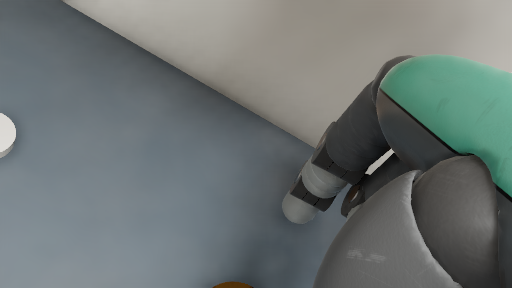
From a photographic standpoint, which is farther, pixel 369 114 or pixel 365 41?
pixel 365 41

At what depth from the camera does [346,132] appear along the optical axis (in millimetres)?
181

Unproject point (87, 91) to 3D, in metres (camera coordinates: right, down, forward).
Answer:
(-0.093, -0.029, 0.258)

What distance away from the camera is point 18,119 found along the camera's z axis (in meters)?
0.230

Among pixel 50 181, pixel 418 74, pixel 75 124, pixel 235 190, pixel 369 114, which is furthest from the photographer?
pixel 235 190

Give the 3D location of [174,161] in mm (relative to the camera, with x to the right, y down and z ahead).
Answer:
(-45, 10, 257)

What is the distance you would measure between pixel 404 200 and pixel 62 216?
16.7cm

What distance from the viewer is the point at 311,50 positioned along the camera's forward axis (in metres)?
0.265

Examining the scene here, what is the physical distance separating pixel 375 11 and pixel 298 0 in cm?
4.0

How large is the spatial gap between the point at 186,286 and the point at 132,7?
16.5 cm

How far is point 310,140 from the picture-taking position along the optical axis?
1.022 feet

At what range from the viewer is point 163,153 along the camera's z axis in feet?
0.841

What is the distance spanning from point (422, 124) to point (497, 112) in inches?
0.85

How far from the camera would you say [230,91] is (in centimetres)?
30.2

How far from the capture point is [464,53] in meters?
0.241

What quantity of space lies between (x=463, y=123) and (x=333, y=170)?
106 millimetres

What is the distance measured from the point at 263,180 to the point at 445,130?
0.177m

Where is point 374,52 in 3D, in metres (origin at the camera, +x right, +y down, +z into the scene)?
(0.065, -0.050, 0.255)

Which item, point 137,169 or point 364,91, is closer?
point 364,91

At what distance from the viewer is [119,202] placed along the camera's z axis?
0.749ft

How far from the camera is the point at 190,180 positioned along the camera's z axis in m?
0.254

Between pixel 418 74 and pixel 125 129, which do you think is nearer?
pixel 418 74

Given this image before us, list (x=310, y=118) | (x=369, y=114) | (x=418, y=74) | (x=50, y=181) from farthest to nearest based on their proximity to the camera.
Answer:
1. (x=310, y=118)
2. (x=50, y=181)
3. (x=369, y=114)
4. (x=418, y=74)
